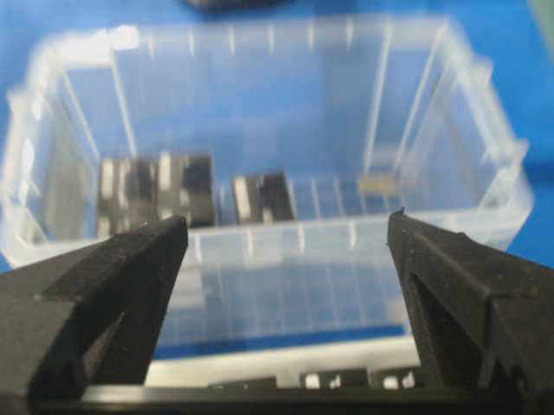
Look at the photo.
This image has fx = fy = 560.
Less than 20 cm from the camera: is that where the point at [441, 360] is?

yes

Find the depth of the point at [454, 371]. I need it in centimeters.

About 12 cm from the camera.

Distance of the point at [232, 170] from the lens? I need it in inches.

21 in.

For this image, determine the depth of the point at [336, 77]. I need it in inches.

Close to 18 in.

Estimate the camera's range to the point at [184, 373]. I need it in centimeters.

Around 40 cm.

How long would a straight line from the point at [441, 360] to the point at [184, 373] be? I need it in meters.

I get 0.31 m.

